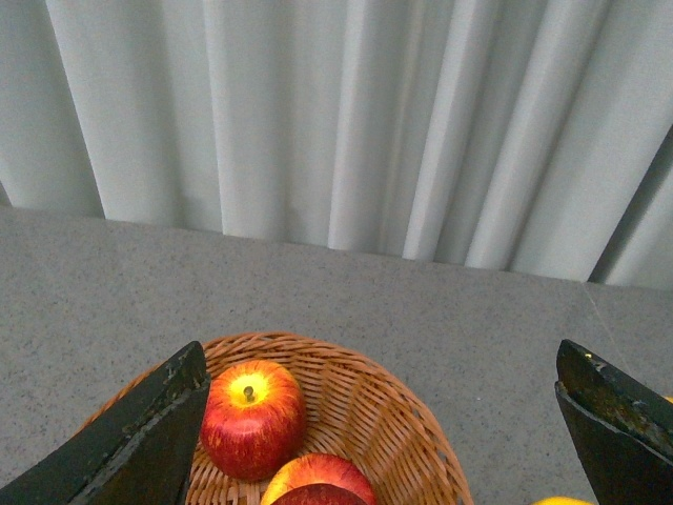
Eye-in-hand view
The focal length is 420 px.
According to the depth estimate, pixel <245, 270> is 19.7 inches from the camera.
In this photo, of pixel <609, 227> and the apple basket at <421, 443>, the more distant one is pixel <609, 227>.
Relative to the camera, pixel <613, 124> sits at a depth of 17.0 inches.
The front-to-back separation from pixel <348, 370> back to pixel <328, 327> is 5.0 inches.
